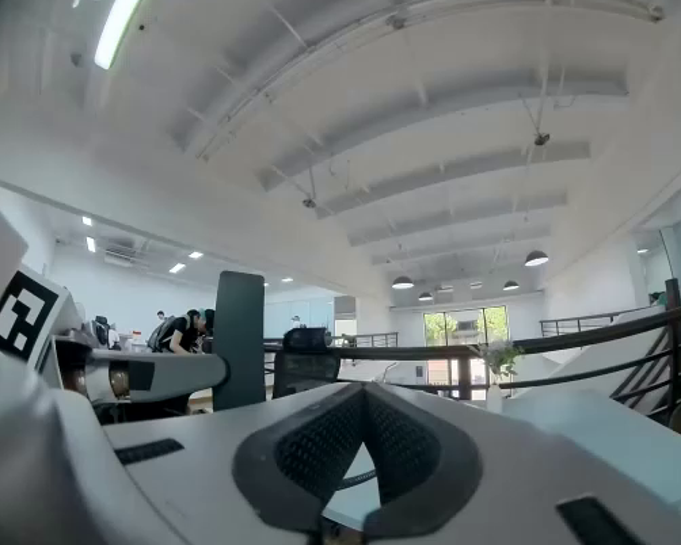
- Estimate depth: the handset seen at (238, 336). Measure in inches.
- 7.0 in.
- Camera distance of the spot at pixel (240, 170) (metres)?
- 3.325 m.
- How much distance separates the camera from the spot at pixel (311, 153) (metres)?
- 3.097 m.
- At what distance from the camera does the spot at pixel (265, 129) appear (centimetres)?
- 258.9 cm.
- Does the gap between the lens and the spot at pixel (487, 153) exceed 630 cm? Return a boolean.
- False
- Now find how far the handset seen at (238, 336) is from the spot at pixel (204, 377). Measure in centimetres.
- 4.9 cm.
